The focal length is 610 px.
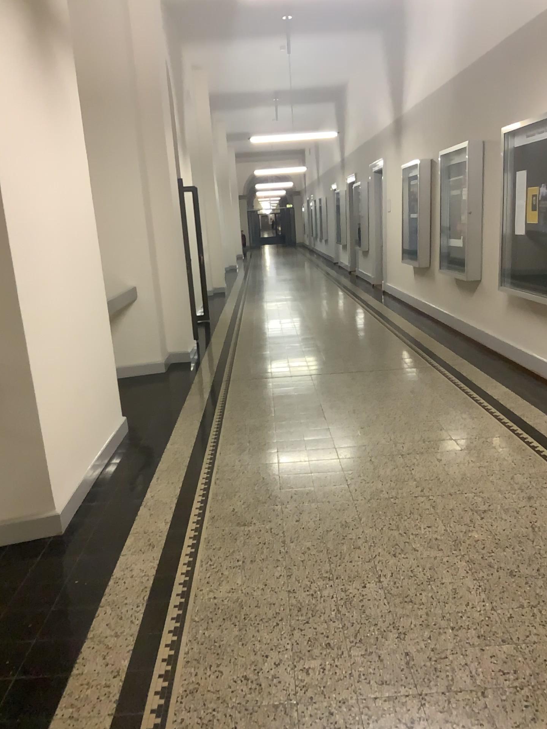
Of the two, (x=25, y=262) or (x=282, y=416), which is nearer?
(x=25, y=262)

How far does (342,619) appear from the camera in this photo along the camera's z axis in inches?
93.8

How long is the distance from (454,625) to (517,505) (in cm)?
106

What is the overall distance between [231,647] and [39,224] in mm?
2284

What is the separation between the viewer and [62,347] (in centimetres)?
345

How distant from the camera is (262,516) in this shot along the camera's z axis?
3.24 metres

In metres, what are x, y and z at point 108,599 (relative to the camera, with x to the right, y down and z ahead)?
(-0.70, 1.00, 2.60)

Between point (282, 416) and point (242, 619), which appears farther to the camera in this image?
point (282, 416)

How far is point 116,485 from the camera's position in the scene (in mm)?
3752

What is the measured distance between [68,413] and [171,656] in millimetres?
1666

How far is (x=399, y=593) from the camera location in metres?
2.52

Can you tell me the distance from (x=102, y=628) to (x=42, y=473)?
103cm

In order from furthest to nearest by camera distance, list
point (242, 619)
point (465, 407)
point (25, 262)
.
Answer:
point (465, 407), point (25, 262), point (242, 619)

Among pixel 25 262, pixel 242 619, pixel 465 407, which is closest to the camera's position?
pixel 242 619

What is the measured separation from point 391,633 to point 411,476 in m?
1.42

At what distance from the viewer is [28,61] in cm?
325

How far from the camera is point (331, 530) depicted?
10.0 ft

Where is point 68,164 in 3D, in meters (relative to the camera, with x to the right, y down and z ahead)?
(-1.26, -1.23, 3.73)

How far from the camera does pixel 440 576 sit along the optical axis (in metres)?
2.62

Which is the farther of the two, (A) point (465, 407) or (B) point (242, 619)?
(A) point (465, 407)

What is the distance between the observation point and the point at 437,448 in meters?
4.02

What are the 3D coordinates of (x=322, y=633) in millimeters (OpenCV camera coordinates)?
(185, 1013, 2310)

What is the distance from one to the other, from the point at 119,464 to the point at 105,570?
1.31 metres
